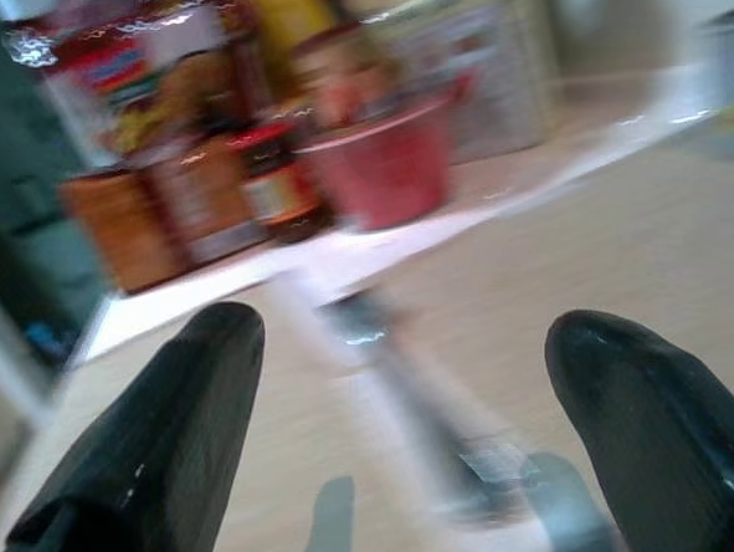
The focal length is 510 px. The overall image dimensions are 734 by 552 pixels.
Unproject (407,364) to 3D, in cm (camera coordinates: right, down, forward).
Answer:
(2.0, 4.2, 24.0)

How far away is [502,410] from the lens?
192mm

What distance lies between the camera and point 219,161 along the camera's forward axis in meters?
0.493

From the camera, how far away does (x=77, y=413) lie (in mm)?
314

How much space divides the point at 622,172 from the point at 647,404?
34.2 centimetres

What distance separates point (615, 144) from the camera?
16.71 inches

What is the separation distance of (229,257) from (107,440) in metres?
0.487

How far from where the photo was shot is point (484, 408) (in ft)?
0.645

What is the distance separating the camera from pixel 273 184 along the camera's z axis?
471mm

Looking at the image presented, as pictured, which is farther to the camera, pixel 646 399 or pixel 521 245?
pixel 521 245

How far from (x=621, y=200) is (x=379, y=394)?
210 millimetres

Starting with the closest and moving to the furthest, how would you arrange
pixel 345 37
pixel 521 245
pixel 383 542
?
pixel 383 542 → pixel 521 245 → pixel 345 37

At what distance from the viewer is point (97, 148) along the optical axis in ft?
1.606

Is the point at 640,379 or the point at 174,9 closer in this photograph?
the point at 640,379

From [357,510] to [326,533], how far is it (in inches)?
0.51

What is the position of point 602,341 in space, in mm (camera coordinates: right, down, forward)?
(40, 11, 84)

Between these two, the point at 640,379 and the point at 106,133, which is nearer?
the point at 640,379

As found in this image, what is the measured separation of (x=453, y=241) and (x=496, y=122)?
204 mm

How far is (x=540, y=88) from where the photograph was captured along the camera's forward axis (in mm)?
504

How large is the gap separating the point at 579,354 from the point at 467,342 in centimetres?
15.1

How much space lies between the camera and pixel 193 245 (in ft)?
1.692

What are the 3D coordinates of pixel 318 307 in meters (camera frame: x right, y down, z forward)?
(-0.032, 0.021, 0.334)

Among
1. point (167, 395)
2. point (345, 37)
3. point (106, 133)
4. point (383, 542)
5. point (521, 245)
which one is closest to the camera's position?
point (167, 395)
